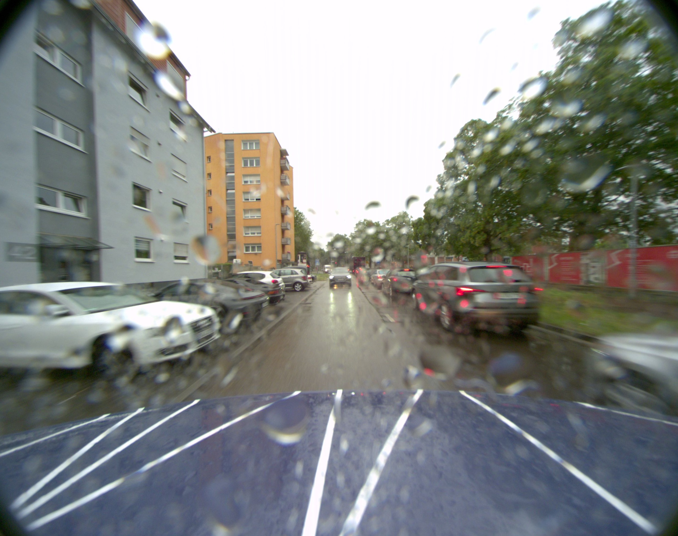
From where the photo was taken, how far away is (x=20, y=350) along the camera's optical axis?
133 inches

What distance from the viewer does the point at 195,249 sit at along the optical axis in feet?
55.3

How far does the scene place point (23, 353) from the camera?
133 inches

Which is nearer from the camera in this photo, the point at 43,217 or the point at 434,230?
the point at 43,217

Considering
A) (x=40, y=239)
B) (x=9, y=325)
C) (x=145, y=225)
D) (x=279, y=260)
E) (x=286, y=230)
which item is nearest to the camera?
(x=9, y=325)

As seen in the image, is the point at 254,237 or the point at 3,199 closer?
the point at 3,199

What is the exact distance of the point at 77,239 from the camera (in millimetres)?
9666

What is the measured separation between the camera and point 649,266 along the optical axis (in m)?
7.98

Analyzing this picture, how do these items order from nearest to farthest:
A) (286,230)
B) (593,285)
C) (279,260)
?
(593,285) < (279,260) < (286,230)

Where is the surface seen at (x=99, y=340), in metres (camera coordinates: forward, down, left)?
(3.36, 0.99, 3.40)

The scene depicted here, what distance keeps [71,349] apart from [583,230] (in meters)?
18.1

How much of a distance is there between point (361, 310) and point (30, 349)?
784cm

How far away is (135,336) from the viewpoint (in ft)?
11.4

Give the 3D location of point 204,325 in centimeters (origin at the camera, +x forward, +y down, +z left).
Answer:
(442, 102, 252)

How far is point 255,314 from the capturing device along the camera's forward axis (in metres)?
6.36

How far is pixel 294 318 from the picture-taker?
322 inches

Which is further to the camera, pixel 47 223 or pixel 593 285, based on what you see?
pixel 593 285

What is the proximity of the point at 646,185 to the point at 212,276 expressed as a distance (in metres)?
30.0

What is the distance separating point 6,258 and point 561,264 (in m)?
21.2

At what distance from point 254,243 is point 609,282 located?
125 feet

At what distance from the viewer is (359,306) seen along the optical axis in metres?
9.99

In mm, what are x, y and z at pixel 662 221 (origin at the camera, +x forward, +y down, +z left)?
(11498, -2349, -15579)

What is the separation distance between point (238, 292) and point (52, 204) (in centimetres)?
1121
